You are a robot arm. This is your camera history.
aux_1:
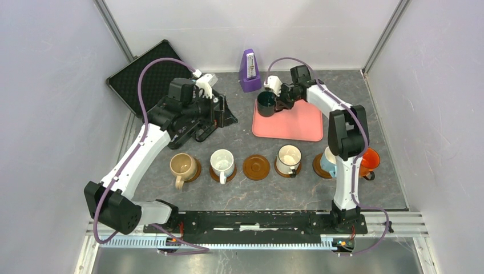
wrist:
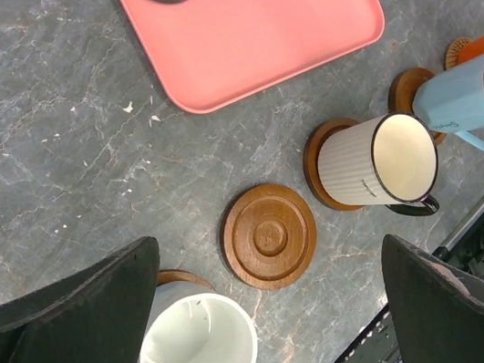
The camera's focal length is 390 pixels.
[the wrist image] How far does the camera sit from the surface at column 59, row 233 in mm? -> 342 millimetres
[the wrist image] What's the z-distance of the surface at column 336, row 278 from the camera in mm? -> 449 millimetres
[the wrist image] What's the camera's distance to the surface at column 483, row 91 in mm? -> 402 millimetres
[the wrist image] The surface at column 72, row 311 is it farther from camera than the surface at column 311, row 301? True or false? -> false
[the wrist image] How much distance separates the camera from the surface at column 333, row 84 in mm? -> 470 millimetres
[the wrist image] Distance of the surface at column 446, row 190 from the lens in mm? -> 537 millimetres
